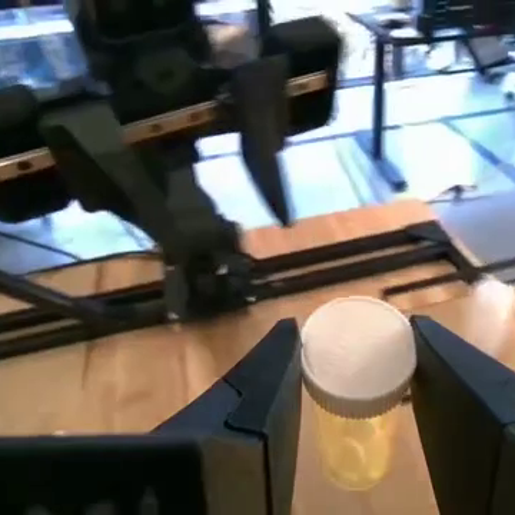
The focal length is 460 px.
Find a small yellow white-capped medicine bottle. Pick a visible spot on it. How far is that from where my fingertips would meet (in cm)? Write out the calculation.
Where the fingertips would meet: pixel (357, 336), depth ~ 10.9 cm
Small yellow white-capped medicine bottle: pixel (358, 359), depth ~ 9.1 cm
Forward = object depth - fingertip depth = 9.1 - 10.9 = -1.8 cm
Right of the fingertips ~ -0.2 cm
Down from the fingertips ~ 0.2 cm
Distance = sqrt(forward**2 + right**2 + down**2) = sqrt((-1.8)**2 + (-0.2)**2 + 0.2**2) = 1.8 cm
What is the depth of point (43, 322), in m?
0.638
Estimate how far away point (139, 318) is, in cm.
63.0
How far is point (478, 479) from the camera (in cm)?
6.7
